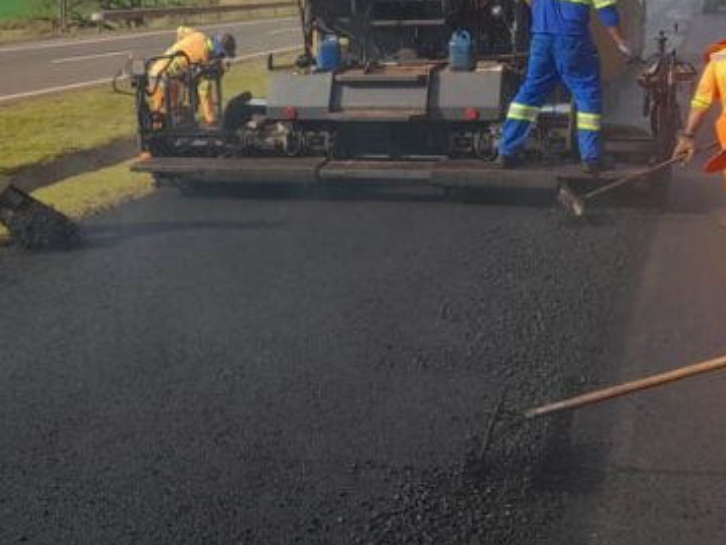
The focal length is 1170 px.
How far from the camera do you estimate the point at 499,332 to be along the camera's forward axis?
5471 millimetres

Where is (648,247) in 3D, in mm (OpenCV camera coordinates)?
(1738, -161, 7256)

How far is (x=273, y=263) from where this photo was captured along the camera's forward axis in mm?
6823

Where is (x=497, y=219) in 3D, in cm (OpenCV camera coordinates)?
(91, -37, 801)

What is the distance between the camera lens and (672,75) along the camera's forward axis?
8.85 m

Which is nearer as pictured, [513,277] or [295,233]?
[513,277]

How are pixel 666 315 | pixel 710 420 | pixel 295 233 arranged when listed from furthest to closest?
pixel 295 233
pixel 666 315
pixel 710 420

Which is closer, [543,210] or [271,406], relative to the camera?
[271,406]

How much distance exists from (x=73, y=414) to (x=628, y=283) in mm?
3193

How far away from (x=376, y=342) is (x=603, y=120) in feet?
12.1

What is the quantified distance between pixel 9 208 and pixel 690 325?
13.8ft

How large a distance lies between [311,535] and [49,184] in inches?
299

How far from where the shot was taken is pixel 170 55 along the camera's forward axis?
10.0 metres

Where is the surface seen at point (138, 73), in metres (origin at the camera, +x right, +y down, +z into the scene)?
(-1.76, -1.56, 9.05)

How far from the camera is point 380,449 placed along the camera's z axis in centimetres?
416

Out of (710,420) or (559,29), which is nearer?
(710,420)

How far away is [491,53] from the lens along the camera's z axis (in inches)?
367

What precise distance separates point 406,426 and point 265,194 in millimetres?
4882

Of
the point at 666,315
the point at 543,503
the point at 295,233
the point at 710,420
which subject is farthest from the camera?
the point at 295,233

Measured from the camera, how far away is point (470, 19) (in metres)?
9.12

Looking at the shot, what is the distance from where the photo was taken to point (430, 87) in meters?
8.56

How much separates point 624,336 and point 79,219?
4347 millimetres

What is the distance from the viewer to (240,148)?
29.8 feet
